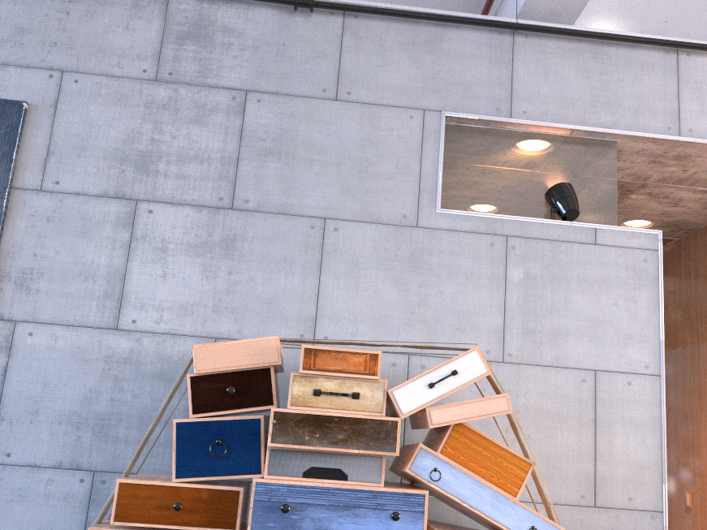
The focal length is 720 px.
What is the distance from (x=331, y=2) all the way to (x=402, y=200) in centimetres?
120

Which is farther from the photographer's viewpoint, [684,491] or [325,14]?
[684,491]

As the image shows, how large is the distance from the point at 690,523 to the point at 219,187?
4.34m

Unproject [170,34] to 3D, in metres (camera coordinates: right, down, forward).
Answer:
(-1.03, -1.30, 4.07)

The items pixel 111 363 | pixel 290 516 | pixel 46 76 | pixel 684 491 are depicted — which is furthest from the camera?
pixel 684 491

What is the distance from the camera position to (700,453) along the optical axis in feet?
17.6

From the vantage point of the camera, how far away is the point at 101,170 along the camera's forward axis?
12.7ft

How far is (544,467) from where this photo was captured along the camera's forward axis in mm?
3659

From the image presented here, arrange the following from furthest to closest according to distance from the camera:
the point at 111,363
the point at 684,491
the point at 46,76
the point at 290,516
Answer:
the point at 684,491
the point at 46,76
the point at 111,363
the point at 290,516

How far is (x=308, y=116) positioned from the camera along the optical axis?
4.02m

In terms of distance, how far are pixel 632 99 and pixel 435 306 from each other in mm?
1724

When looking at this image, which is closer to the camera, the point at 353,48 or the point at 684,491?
the point at 353,48

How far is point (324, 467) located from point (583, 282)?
1.84 metres

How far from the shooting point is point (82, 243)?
3.77m

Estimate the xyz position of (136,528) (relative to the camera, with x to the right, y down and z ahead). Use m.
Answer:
(-0.87, 1.06, 2.90)

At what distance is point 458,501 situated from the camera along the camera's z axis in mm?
2887

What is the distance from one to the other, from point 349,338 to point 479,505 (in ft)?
3.83

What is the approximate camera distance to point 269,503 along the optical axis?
2.83m

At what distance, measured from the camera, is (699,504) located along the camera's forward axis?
5.31m

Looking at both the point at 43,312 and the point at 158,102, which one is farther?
the point at 158,102

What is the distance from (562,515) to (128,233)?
2.67 metres

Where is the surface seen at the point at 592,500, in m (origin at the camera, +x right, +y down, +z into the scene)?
(1.22, 1.20, 3.64)

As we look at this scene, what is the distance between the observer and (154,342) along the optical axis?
12.1ft
